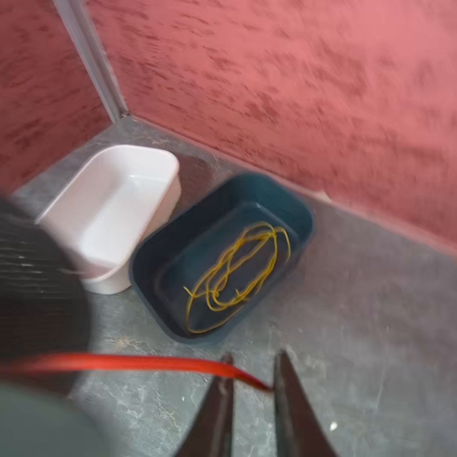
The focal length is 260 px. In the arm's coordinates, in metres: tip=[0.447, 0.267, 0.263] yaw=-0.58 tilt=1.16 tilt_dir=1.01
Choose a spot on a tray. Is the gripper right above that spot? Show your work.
Tray: at (180, 251)
Where the gripper would land: (259, 422)
Error right in the image ≈ -0.116 m
Error up in the image ≈ 0.203 m
Image right, in the arm's axes = (cos(yaw), sin(yaw)) = (cos(-0.58), sin(-0.58)) = (0.836, -0.548)
Image up, in the arm's axes = (-sin(yaw), cos(yaw)) = (0.548, 0.836)
Move = error right × image right + error up × image up = -0.116 × (0.836, -0.548) + 0.203 × (0.548, 0.836) = (0.014, 0.233) m
Target = tip + move = (0.447, 0.267) + (0.014, 0.233) = (0.461, 0.500) m
Distance to move = √(0.014² + 0.233²) = 0.233 m
Lined up (within 0.02 m)? 0.233 ≥ 0.02, so no
